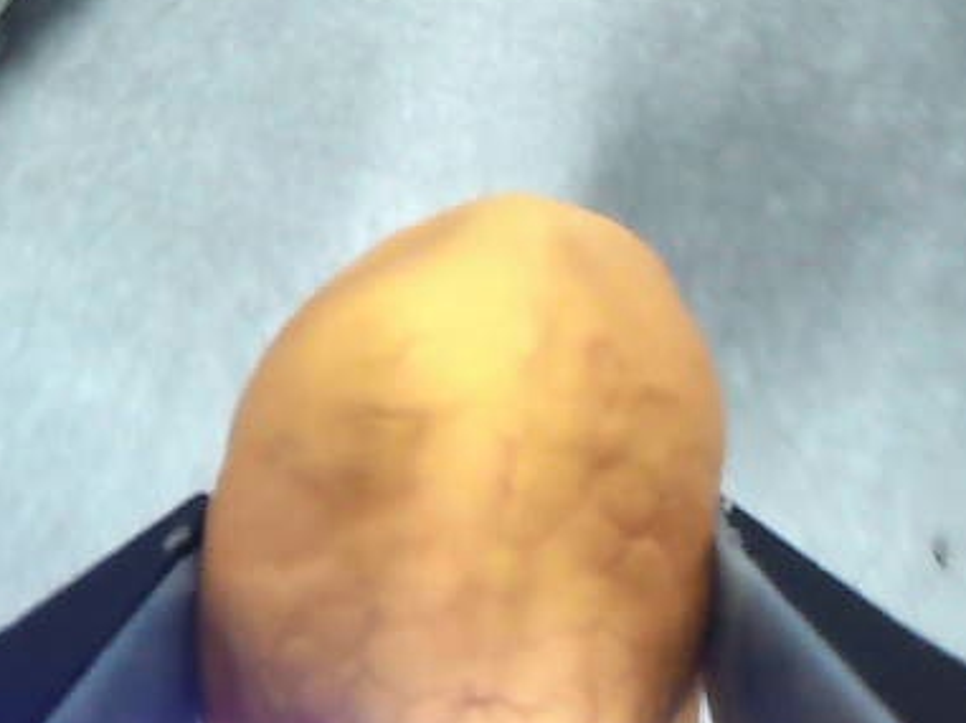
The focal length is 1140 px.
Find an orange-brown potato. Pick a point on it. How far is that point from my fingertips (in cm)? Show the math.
Where the fingertips would meet: at (455, 524), depth: about 13.4 cm
Orange-brown potato: at (455, 572), depth: about 9.3 cm
Ahead = object depth - fingertip depth = 9.3 - 13.4 = -4.1 cm
Right of the fingertips: about 0.0 cm
Down from the fingertips: about -0.4 cm
Distance = sqrt(ahead^2 + right^2 + down^2) = sqrt((-4.1)^2 + 0.0^2 + (-0.4)^2) = 4.1 cm
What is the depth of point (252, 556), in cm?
10.4
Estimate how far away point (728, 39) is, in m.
0.245
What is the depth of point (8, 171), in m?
0.265
